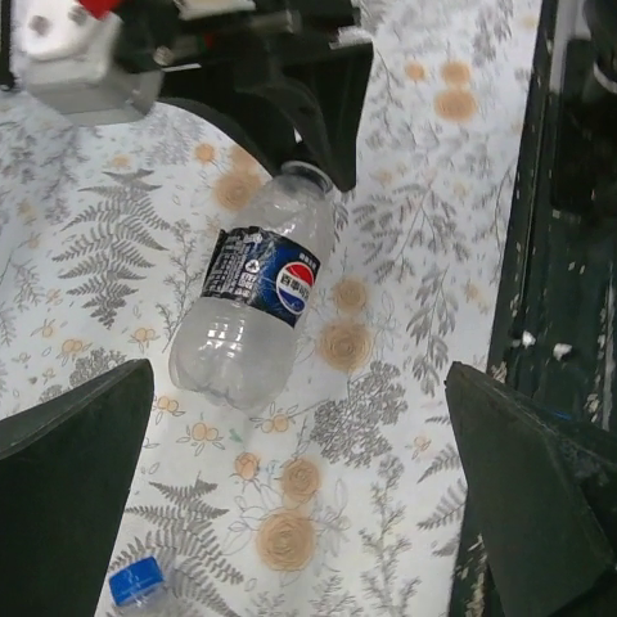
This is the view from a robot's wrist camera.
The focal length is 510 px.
For the quickest grab of the blue cap at (139,577), should the gripper parked at the left or right edge of the picture be used?
=> left
After a horizontal flip of this frame, like a selfie preview, where would the blue cap at (139,577) appear: left or right?
=> right
